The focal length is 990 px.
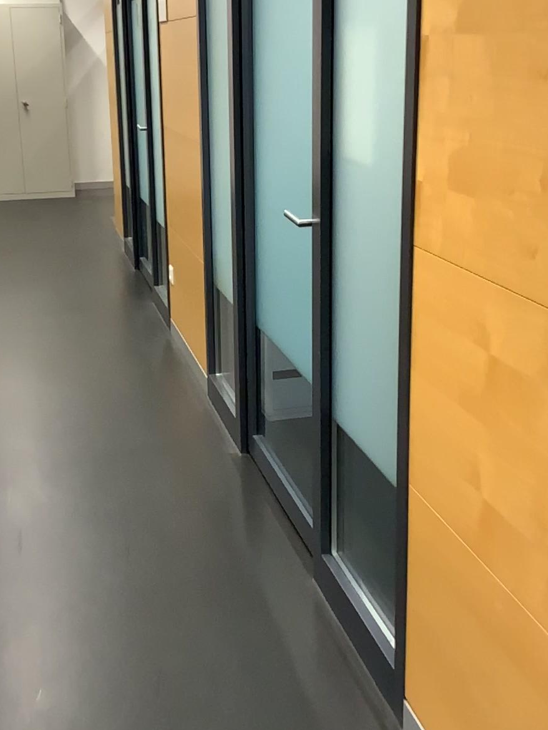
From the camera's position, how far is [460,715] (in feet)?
6.32

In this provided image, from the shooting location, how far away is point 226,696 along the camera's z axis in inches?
92.8

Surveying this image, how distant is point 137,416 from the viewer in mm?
4056

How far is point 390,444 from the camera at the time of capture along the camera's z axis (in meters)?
2.24

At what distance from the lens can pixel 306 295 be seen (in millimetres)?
2886

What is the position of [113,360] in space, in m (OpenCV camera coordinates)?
(-0.77, -0.02, 4.75)

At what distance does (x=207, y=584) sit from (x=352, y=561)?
0.43 meters

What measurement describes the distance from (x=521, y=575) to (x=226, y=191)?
209 centimetres

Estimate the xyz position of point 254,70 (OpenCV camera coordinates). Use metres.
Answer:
(-0.06, -0.96, 3.17)

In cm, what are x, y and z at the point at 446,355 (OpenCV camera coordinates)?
(31, -2, 184)

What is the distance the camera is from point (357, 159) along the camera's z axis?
7.18ft

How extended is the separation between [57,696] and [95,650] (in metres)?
0.19

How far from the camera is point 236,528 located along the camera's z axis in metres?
3.15

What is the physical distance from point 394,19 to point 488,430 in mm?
864

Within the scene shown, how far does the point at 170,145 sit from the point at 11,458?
1.84 m

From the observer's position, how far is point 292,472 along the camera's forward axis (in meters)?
3.54

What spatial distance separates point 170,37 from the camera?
4524mm
